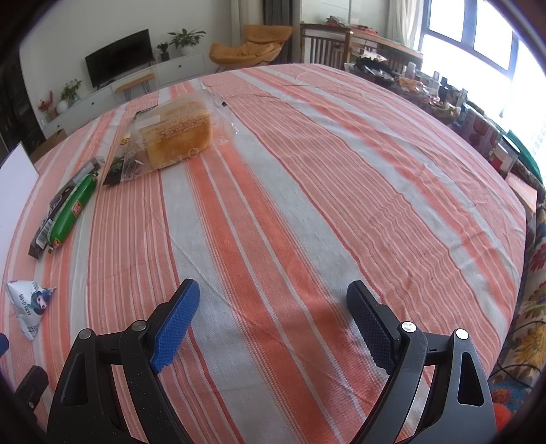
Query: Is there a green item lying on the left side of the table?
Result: Yes, a slender green item lies on the left side of the table.
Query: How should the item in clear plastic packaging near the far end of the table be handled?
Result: It should be grasped gently, as the clear plastic may slip or crumple and the contents may be crushed.
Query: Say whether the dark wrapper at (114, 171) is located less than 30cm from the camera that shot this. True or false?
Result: true
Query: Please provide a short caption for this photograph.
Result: A robotic gripper hovers above a striped tablecloth on which several packaged items are scattered.
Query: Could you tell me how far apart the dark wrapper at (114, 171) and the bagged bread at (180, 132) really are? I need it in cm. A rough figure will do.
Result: 10cm
